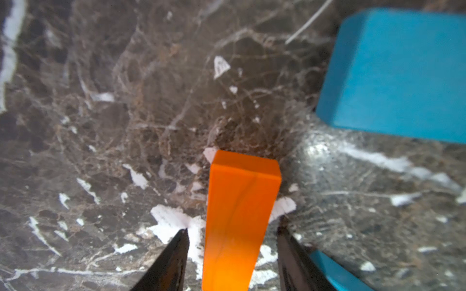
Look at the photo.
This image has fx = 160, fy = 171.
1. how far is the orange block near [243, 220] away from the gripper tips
Estimated at 1.0in.
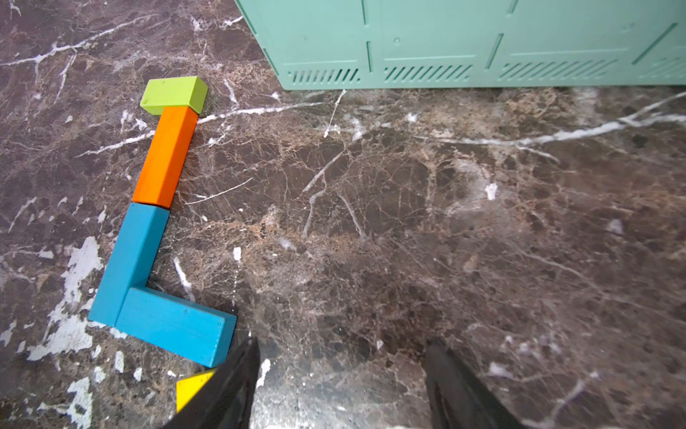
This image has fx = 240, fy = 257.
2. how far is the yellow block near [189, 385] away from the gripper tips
Estimated at 5.0in.
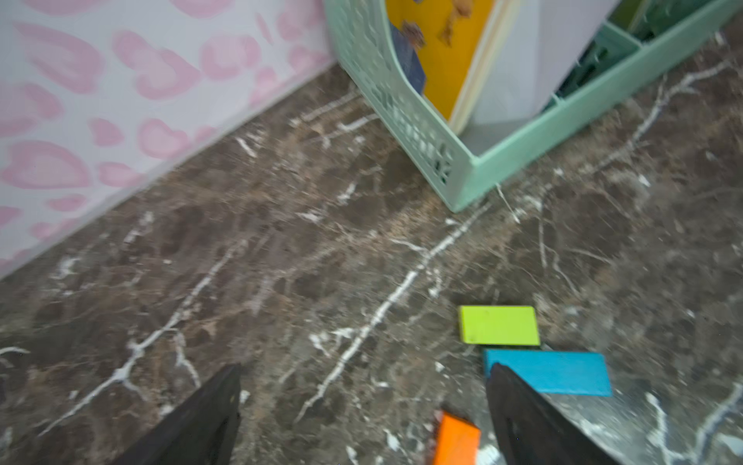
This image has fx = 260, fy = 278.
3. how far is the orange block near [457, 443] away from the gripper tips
Estimated at 6.9in.
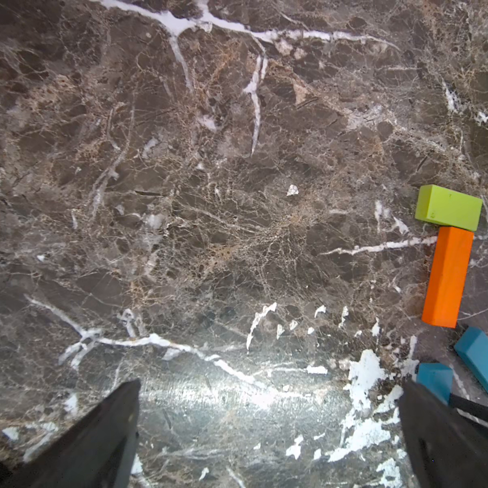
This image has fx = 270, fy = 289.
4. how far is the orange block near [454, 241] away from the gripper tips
Estimated at 9.6in.
